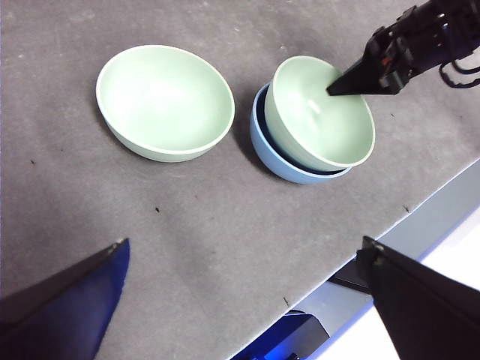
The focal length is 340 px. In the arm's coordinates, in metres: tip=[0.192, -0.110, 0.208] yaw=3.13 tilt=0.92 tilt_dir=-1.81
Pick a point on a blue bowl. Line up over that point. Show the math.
Blue bowl: pixel (272, 157)
Where the gripper would land: (180, 323)
Error right in the image: about 0.074 m
Error up in the image: about 0.156 m
Image right, in the arm's axes = (cos(yaw), sin(yaw)) = (cos(3.13), sin(3.13)) = (-1.000, 0.012)
Image up, in the arm's axes = (-sin(yaw), cos(yaw)) = (-0.012, -1.000)
Move = error right * image right + error up * image up = 0.074 * (-1.000, 0.012) + 0.156 * (-0.012, -1.000) = (-0.076, -0.155) m
New position = tip + move = (0.192, -0.110) + (-0.076, -0.155) = (0.116, -0.265) m
Distance to move = sqrt((-0.076)^2 + (-0.155)^2) = 0.173 m
Lined up before moving (within 0.02 m)? 0.173 >= 0.02, so no
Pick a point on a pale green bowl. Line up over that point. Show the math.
Pale green bowl: pixel (166, 101)
Where the gripper would land: (180, 323)
Error right in the image: about -0.041 m
Error up in the image: about 0.239 m
Image right, in the arm's axes = (cos(yaw), sin(yaw)) = (cos(3.13), sin(3.13)) = (-1.000, 0.012)
Image up, in the arm's axes = (-sin(yaw), cos(yaw)) = (-0.012, -1.000)
Move = error right * image right + error up * image up = -0.041 * (-1.000, 0.012) + 0.239 * (-0.012, -1.000) = (0.038, -0.239) m
New position = tip + move = (0.192, -0.110) + (0.038, -0.239) = (0.230, -0.349) m
Distance to move = sqrt(0.038^2 + (-0.239)^2) = 0.242 m
Lined up before moving (within 0.02 m)? 0.242 >= 0.02, so no
